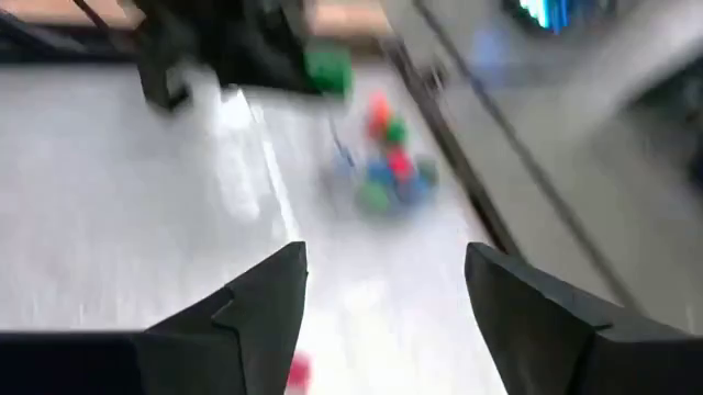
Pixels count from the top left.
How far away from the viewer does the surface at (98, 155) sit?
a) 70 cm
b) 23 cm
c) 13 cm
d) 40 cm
d)
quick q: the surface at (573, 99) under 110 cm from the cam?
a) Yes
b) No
b)
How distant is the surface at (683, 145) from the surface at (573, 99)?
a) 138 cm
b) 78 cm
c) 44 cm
b)
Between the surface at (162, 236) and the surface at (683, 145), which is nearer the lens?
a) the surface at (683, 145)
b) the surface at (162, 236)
b)
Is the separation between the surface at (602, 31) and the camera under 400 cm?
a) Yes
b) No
a)
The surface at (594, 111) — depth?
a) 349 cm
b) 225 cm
b)
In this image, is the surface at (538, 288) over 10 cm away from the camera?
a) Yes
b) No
b)
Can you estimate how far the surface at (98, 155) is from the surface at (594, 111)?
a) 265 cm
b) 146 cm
a)
